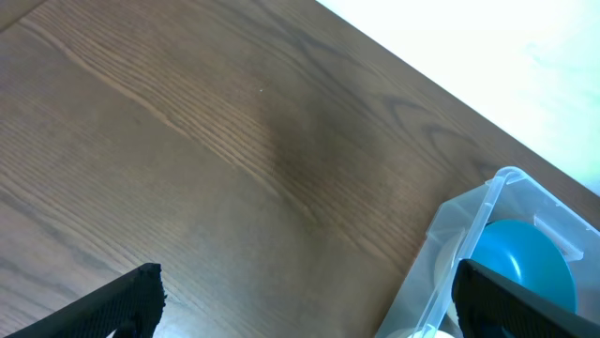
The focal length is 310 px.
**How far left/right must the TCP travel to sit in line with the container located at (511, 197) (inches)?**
11 in to the right

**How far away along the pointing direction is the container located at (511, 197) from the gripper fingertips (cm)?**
28 cm

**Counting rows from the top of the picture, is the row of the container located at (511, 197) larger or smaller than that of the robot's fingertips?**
smaller

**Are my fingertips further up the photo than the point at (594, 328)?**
yes

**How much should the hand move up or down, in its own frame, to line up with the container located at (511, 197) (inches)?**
6 in down

